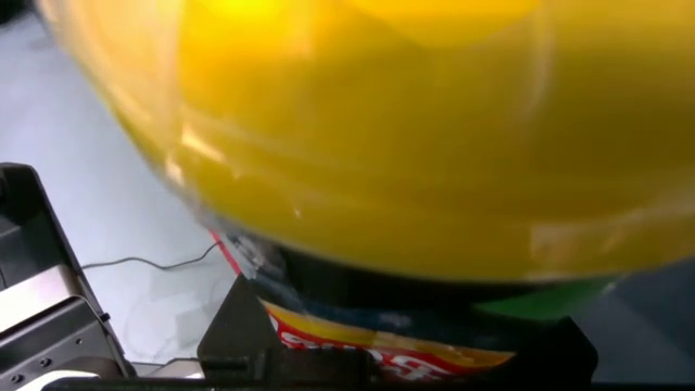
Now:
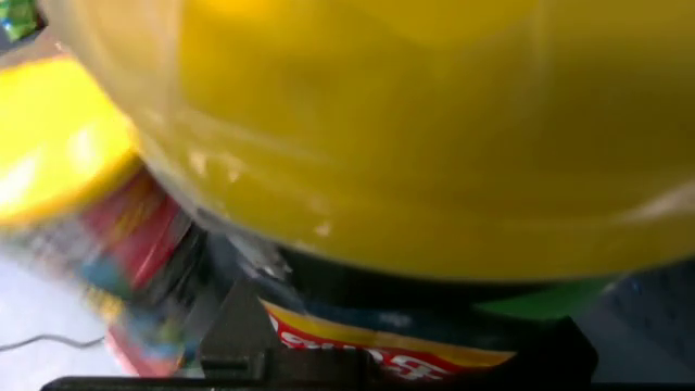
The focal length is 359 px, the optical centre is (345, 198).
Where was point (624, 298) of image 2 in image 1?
out of view
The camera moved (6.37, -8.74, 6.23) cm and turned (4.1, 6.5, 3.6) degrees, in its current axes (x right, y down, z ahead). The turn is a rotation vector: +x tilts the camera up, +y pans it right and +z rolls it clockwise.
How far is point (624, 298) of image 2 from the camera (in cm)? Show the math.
Match in image 1: out of view, so can't triangulate
Depth ≈ 29.9 cm
